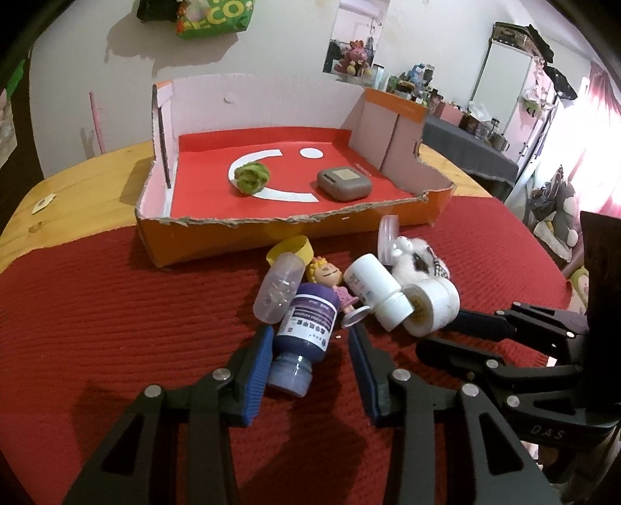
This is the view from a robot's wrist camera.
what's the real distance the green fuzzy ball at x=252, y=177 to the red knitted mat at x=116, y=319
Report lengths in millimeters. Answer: Just about 161 mm.
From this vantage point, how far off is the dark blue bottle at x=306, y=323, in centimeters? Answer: The depth is 11.4 cm.
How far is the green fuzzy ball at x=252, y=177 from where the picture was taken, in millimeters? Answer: Approximately 199 mm.
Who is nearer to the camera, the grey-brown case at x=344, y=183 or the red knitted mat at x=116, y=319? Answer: The red knitted mat is nearer.
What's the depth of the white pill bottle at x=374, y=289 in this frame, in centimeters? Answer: 14.1 cm.
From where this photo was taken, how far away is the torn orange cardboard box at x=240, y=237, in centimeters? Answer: Estimated at 14.2 cm.
